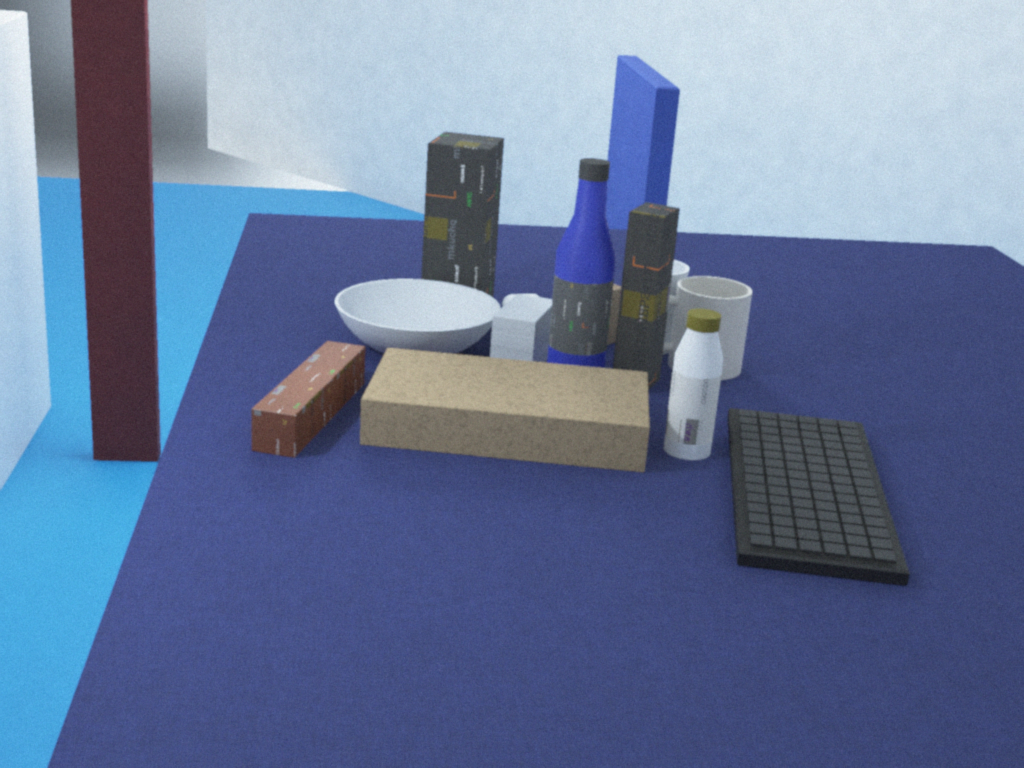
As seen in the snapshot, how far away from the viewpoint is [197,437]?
117.5 cm

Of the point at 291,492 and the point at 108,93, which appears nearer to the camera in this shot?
the point at 291,492

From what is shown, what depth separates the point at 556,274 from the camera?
132.0 cm

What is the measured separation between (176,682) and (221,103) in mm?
5785

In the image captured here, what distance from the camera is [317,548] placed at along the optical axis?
100.3 centimetres

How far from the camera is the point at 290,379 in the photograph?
47.63 inches

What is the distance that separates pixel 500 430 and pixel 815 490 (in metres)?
0.28

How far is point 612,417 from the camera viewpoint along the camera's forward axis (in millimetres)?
1169

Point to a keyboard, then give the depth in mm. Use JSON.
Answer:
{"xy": [810, 499], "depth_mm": 1108}

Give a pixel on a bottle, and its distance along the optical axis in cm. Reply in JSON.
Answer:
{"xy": [584, 275], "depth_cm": 129.8}

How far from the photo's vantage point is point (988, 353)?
155.2 centimetres

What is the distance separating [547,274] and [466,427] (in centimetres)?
59.4

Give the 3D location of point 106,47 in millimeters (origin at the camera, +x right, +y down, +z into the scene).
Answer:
(-853, -708, 2775)

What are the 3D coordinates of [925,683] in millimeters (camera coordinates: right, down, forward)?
(279, 202, 888)

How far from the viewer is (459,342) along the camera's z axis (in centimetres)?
136.5

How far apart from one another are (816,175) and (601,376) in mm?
3208

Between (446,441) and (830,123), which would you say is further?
(830,123)

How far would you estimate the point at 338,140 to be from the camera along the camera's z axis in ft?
18.98

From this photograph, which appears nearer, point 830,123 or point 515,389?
point 515,389
